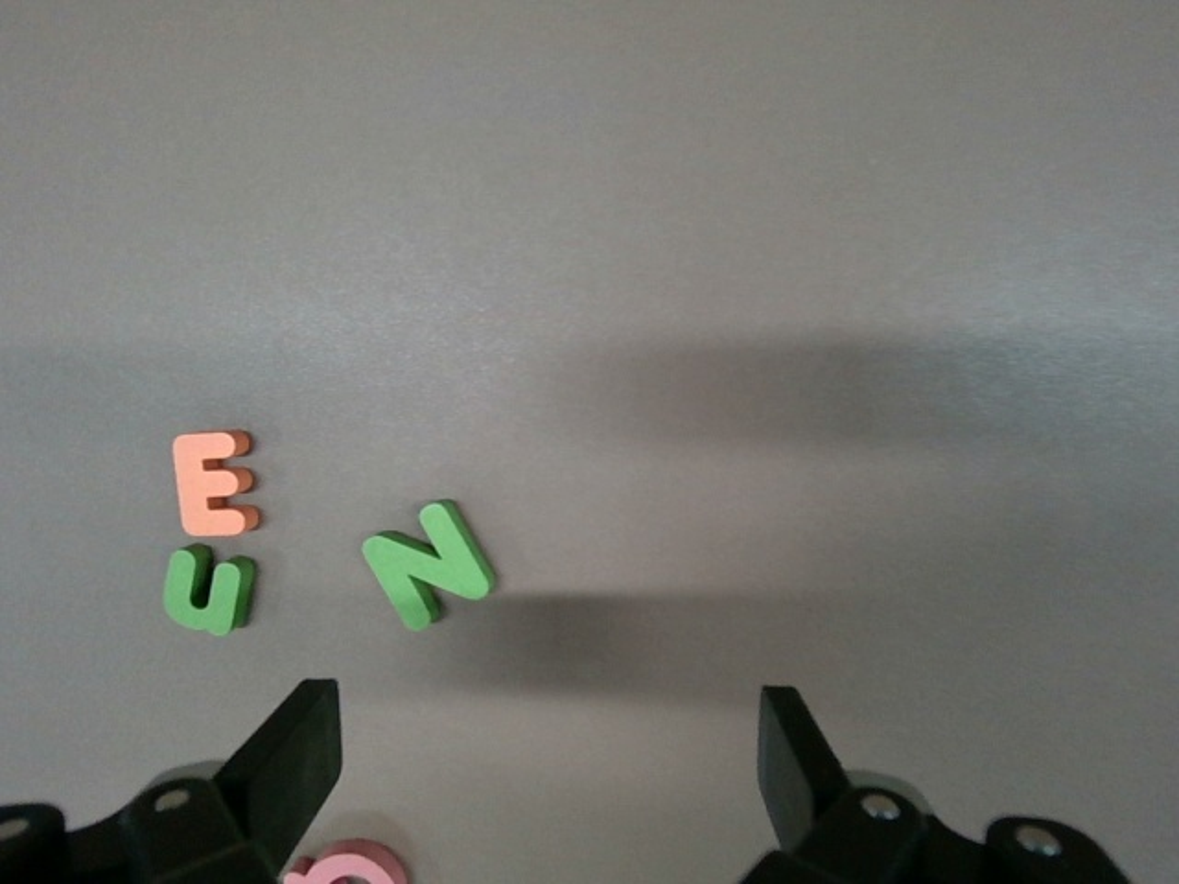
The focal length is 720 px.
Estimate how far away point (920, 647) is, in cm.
21.0
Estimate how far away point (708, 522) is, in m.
0.210
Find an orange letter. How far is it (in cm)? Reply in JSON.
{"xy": [207, 483], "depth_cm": 21.2}
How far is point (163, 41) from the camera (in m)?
0.203
